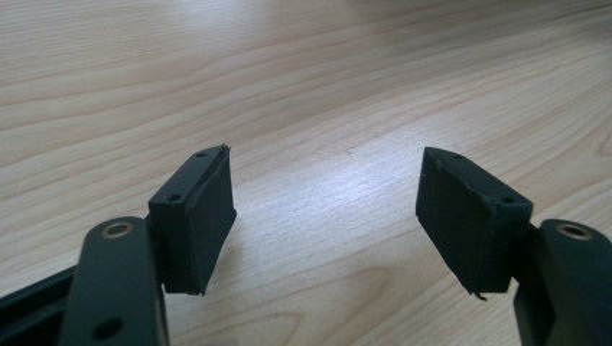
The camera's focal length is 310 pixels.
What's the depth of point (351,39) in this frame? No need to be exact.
Somewhere near 18 cm.
